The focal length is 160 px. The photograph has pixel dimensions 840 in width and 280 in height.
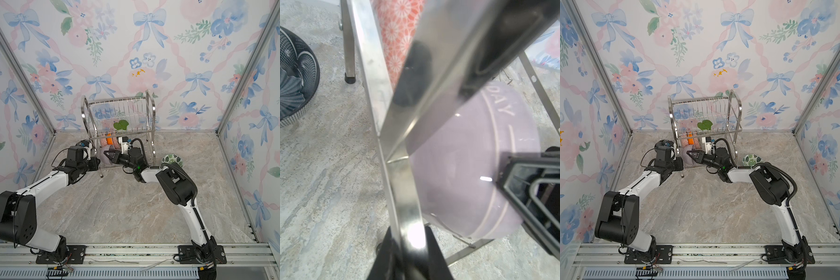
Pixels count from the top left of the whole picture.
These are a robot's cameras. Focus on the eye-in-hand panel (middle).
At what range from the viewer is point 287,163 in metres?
0.17

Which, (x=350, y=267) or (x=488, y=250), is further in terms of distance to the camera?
(x=488, y=250)

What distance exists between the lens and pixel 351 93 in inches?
9.25

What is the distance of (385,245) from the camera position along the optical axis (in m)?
0.06

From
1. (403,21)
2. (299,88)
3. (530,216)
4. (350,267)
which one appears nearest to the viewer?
(530,216)

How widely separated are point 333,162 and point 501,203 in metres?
0.19

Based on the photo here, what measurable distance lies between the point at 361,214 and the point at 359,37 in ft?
0.57

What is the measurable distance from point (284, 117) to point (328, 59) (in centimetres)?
14.1

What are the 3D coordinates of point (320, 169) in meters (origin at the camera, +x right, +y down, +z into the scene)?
(-0.122, 0.034, 0.186)

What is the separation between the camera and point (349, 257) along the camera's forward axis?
168 mm

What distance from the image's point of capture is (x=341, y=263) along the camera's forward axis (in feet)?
0.54

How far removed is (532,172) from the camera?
76 mm

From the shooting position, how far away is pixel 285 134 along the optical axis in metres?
0.18

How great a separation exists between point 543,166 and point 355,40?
0.11m

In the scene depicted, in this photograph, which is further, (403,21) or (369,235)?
(369,235)

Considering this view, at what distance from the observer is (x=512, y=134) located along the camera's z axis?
8.4 cm

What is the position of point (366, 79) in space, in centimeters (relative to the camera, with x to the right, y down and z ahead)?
(-2.8, -2.9, 8.1)
